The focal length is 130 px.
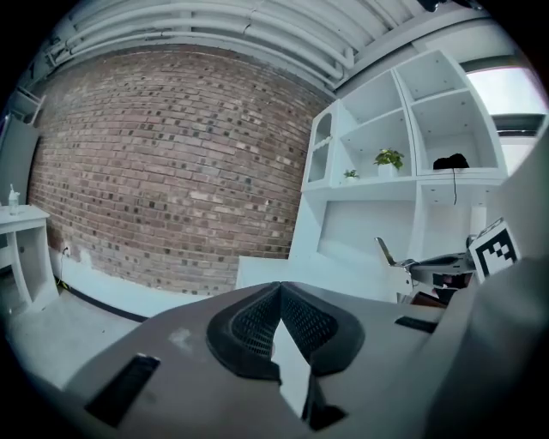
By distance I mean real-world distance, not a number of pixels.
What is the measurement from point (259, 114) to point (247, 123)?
139 mm

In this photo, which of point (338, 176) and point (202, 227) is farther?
point (202, 227)

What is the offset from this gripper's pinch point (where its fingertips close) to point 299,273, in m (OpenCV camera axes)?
(0.123, 0.260, 0.596)

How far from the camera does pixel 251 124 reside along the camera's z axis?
0.839m

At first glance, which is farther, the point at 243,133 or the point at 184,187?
the point at 243,133

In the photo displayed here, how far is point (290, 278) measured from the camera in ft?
2.085

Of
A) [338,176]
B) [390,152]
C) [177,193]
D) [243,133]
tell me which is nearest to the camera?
[390,152]

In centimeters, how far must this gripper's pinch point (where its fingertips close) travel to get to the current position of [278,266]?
70.9

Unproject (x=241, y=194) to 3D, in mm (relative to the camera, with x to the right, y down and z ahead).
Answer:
(-247, -177, 880)

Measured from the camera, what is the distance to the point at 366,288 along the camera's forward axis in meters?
0.625

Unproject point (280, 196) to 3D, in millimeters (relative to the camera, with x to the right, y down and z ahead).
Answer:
(25, -175, 993)

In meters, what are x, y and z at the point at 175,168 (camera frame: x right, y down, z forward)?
(-0.663, -0.334, 0.690)

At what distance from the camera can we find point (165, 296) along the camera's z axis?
707mm

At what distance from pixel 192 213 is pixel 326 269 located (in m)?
0.985

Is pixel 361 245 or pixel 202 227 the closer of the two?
pixel 361 245

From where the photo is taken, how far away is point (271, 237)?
100.4 centimetres

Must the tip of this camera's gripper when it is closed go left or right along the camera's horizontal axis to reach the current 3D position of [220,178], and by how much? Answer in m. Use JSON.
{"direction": "left", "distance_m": 0.386}

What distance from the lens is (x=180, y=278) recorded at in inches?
30.09

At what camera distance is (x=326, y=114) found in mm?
742

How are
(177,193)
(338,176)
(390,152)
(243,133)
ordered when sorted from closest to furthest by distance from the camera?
(390,152) < (338,176) < (177,193) < (243,133)

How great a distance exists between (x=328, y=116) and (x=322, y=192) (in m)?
0.551

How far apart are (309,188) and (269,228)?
1.369ft

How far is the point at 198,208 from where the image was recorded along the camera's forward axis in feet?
2.564

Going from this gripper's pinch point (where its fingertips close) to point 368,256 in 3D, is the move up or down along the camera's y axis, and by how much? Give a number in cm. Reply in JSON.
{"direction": "down", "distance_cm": 17.1}

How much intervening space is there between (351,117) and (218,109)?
0.938 metres

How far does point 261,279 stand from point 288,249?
531 mm

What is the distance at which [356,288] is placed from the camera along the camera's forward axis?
624 millimetres
